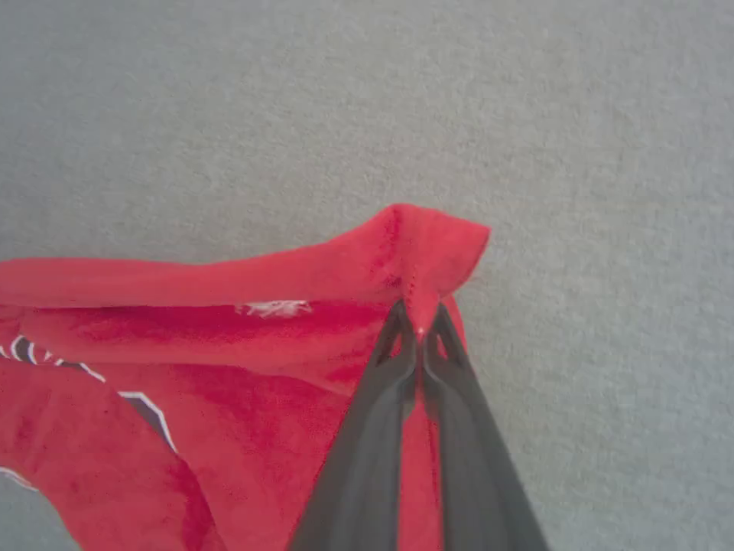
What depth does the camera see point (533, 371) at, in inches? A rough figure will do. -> 7 inches
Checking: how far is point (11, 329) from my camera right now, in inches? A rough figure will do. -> 8 inches
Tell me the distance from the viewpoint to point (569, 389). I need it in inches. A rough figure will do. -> 7 inches
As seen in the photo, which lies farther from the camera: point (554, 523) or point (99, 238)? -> Point (99, 238)
